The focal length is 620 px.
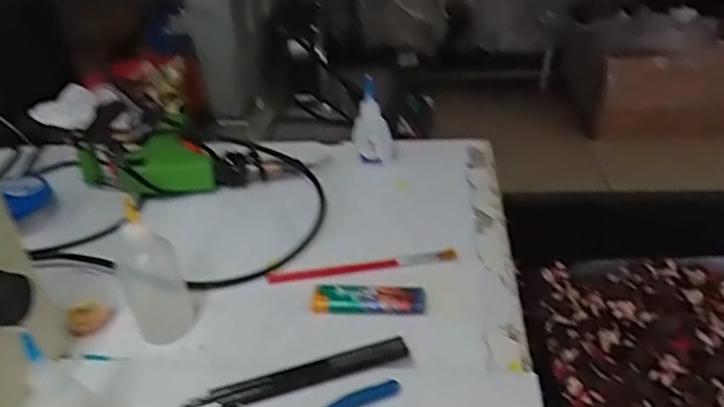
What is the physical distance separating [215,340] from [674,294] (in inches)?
19.15

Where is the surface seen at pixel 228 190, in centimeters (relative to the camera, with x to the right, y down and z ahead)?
(-12.4, -1.2, 57.4)

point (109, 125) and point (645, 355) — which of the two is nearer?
point (645, 355)

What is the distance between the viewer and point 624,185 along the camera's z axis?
2384 mm

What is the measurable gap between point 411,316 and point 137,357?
18.5 cm

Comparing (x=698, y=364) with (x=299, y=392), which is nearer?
(x=299, y=392)

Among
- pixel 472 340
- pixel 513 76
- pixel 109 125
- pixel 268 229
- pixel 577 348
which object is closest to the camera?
pixel 472 340

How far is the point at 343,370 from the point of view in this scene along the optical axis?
376 millimetres

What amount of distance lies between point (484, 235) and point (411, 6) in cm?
174.8

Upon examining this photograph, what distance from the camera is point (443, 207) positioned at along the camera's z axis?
533 mm

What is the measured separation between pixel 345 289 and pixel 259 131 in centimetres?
36.2

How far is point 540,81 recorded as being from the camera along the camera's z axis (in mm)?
2073

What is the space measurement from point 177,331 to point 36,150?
1.108ft

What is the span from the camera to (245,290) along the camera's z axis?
0.454m

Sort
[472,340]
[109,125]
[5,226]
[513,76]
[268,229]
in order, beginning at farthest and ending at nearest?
[513,76]
[109,125]
[268,229]
[472,340]
[5,226]

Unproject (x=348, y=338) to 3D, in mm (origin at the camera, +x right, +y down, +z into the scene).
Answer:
(-9, 90, 413)

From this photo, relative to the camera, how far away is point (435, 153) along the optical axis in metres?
0.601

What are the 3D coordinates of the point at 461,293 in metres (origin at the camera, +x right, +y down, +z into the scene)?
(0.071, 0.065, 0.443)

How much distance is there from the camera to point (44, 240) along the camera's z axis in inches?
20.85

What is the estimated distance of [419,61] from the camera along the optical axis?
224.4 cm

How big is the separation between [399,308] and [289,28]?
1.493 ft

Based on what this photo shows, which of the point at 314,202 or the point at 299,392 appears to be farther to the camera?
the point at 314,202

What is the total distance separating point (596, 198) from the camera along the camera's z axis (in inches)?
27.35
